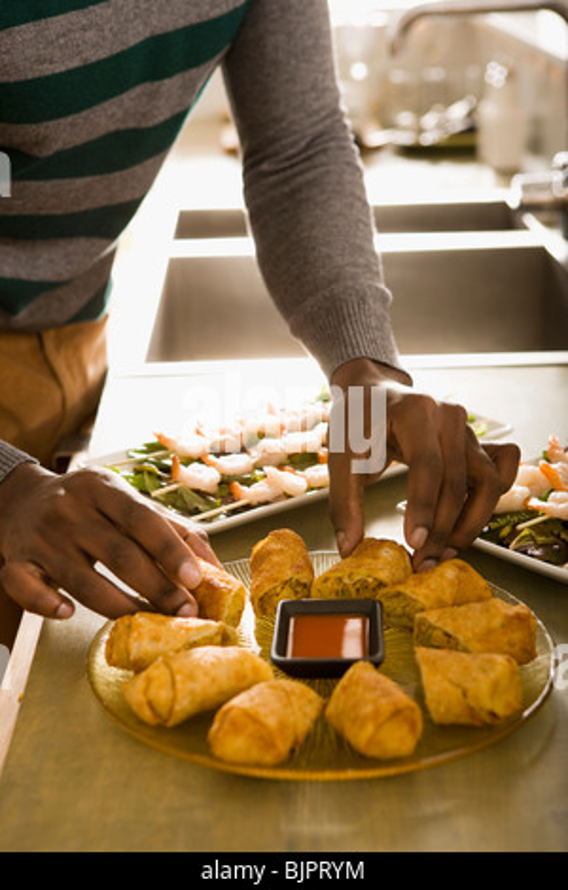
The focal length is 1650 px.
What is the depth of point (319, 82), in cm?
162.7
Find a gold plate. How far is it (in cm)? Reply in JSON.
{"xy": [322, 737], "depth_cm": 109.0}
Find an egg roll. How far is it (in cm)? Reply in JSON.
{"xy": [192, 682], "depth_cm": 110.3}
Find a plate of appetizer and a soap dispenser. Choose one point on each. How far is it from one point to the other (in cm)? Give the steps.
Plate of appetizer: at (345, 711), depth ~ 107.6 cm
Soap dispenser: at (502, 120), depth ~ 292.3 cm
Offset in the image plane ~ 82.4 cm
Depth offset = 292.3 - 107.6 = 184.7 cm
Total distance = sqrt(offset in the image plane**2 + depth offset**2) = sqrt(82.4**2 + 184.7**2) = 202.2 cm
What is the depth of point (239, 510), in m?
1.401
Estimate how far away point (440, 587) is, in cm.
120.5
